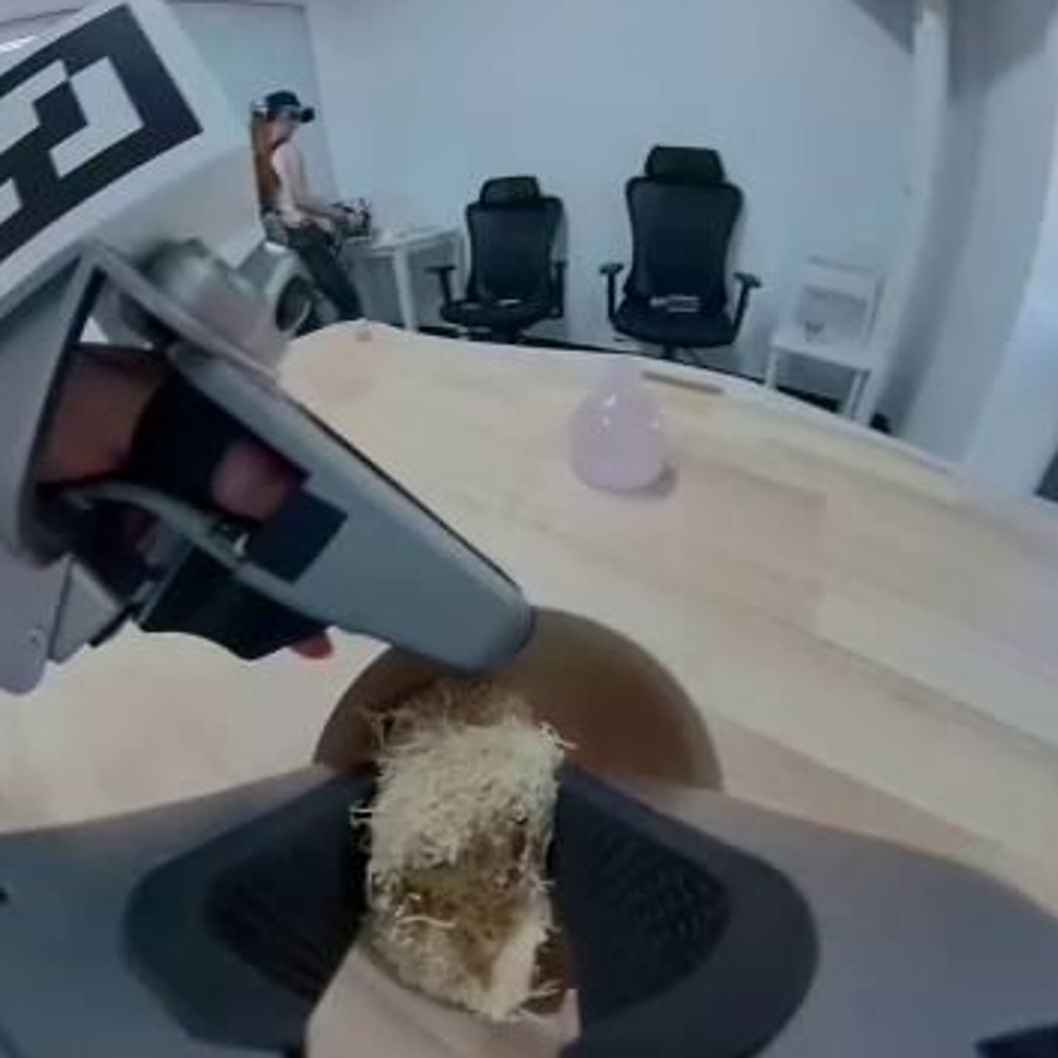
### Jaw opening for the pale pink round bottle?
~6.8 centimeters

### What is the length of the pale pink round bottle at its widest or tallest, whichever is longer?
~9.9 centimeters

